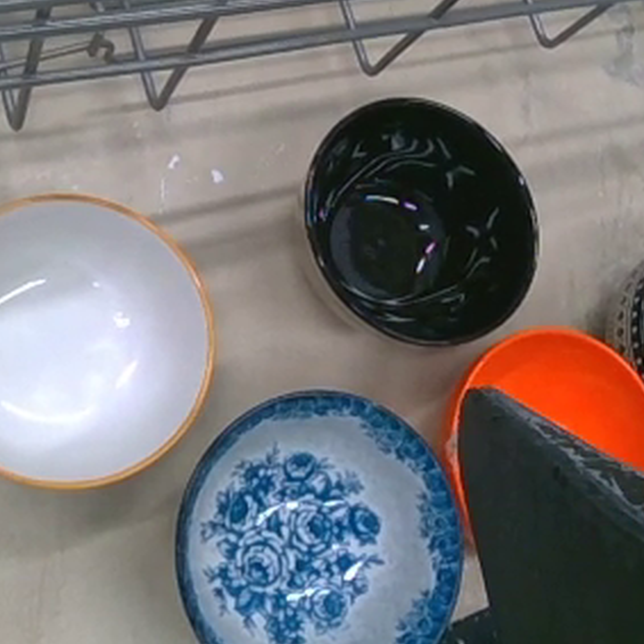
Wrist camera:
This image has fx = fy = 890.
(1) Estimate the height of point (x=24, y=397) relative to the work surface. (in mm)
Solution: 18 mm
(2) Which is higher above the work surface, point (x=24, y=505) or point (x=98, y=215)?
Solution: Point (x=98, y=215)
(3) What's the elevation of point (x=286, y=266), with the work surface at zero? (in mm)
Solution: 0 mm
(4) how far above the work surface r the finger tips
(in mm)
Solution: 243 mm
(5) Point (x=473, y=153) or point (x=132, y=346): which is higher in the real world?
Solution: Point (x=473, y=153)
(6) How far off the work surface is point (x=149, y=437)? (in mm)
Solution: 45 mm
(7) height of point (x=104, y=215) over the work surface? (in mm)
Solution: 47 mm
